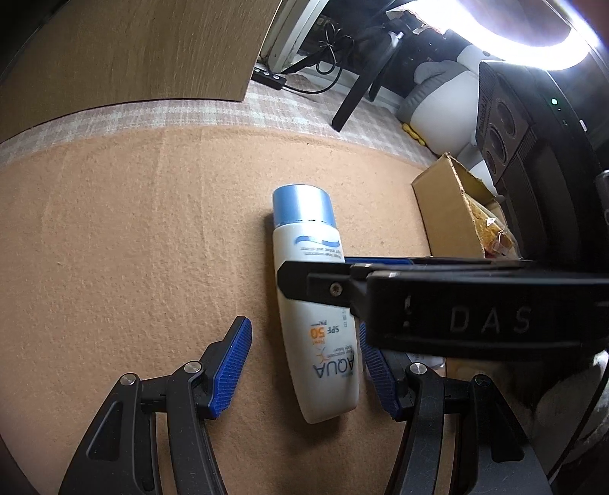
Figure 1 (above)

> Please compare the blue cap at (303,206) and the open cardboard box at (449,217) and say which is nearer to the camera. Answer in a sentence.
Checking the blue cap at (303,206) against the open cardboard box at (449,217), the one with less depth is the blue cap.
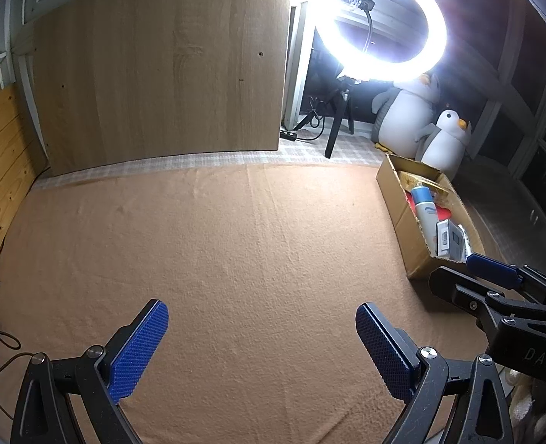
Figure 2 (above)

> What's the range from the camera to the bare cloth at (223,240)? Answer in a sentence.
From the lens, the bare cloth at (223,240) is about 32.5 cm away.
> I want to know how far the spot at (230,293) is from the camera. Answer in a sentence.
Along the camera's viewing axis, the spot at (230,293) is 27.5 cm out.
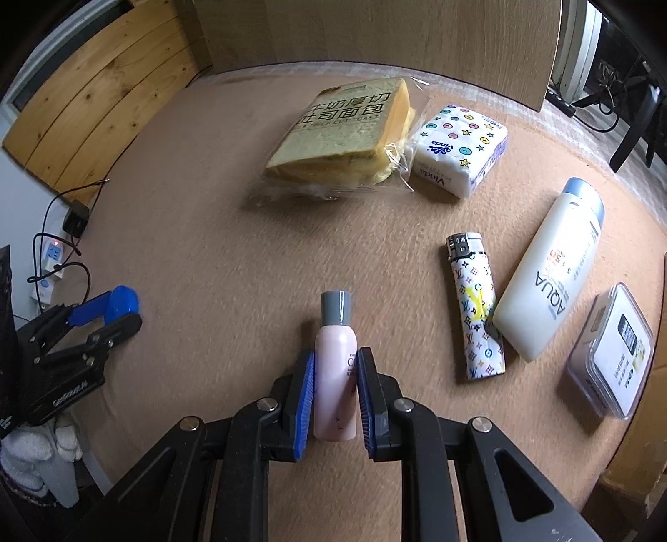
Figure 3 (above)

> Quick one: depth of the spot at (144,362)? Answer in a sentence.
Along the camera's viewing axis, the spot at (144,362) is 16.6 cm out.
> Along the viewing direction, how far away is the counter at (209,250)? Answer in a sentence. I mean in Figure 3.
From the lens, the counter at (209,250) is about 18.2 cm away.
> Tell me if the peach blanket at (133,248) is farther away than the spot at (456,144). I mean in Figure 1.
no
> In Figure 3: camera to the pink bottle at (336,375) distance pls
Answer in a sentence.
The distance from the camera to the pink bottle at (336,375) is 11.1 cm.
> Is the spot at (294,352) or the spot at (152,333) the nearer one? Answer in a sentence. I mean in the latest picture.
Looking at the spot at (294,352) and the spot at (152,333), what sits nearer the lens is the spot at (294,352).
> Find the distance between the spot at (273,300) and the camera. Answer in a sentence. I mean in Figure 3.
The distance between the lens and the spot at (273,300) is 15.8 cm.
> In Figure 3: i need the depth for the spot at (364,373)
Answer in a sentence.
Relative to the camera, the spot at (364,373) sits at a depth of 9.9 cm.
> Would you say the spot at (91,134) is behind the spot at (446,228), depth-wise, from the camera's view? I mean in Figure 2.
yes
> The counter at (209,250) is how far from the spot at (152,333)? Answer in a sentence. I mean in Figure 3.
The spot at (152,333) and the counter at (209,250) sit about 8.6 cm from each other.
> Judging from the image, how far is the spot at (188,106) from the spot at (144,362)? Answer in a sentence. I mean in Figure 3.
Taking depth into account, the spot at (188,106) and the spot at (144,362) are 40.8 cm apart.
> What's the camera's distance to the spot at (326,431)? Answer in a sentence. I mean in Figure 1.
In camera coordinates, the spot at (326,431) has a depth of 12.3 cm.
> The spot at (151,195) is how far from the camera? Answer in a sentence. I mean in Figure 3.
The camera sees the spot at (151,195) at a depth of 23.3 cm.
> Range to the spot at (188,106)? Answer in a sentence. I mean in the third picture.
Relative to the camera, the spot at (188,106) sits at a depth of 30.4 cm.
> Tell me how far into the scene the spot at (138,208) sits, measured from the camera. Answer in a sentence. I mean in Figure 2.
The image puts the spot at (138,208) at a depth of 34.4 cm.
